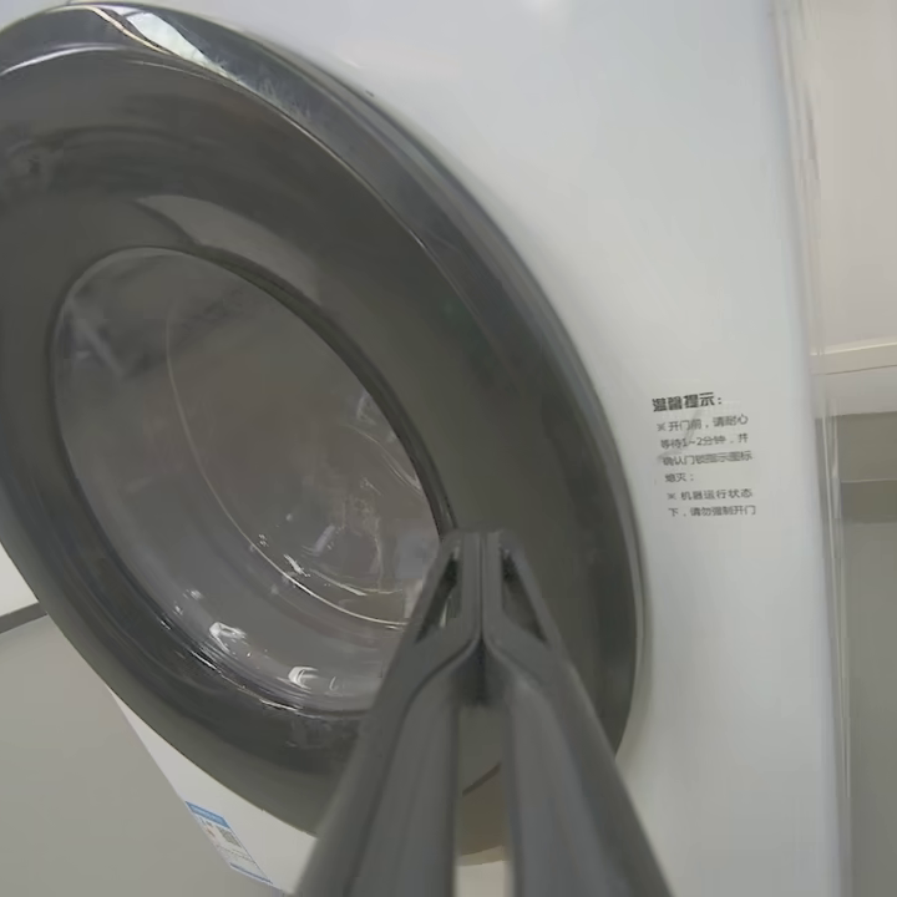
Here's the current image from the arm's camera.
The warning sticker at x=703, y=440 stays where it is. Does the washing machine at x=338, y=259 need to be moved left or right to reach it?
right
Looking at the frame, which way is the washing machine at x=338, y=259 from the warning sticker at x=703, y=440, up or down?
up
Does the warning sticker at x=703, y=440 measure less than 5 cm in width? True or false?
true
